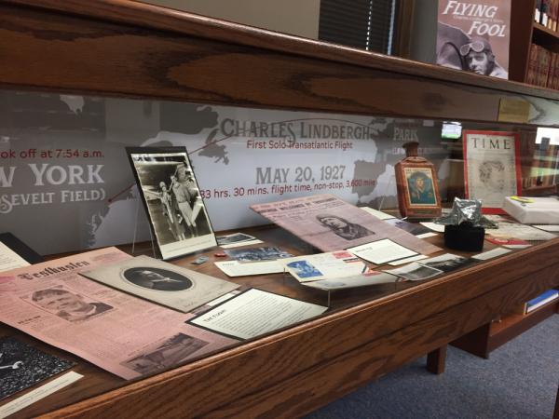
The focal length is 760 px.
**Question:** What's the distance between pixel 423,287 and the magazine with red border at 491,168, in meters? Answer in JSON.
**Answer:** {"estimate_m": 0.87}

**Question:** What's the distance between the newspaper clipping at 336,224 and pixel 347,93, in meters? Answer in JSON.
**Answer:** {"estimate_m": 0.51}

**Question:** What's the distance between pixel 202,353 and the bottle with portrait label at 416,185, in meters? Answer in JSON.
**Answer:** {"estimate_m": 1.07}

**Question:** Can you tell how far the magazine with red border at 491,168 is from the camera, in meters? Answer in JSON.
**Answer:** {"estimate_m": 2.45}

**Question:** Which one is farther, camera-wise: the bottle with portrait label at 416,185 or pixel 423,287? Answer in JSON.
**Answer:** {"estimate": "bottle with portrait label at 416,185"}

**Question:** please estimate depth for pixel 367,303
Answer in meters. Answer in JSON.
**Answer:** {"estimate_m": 1.61}

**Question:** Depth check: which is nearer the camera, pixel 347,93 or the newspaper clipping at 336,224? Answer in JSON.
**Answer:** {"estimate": "pixel 347,93"}

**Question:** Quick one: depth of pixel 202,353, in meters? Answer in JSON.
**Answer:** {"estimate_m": 1.39}

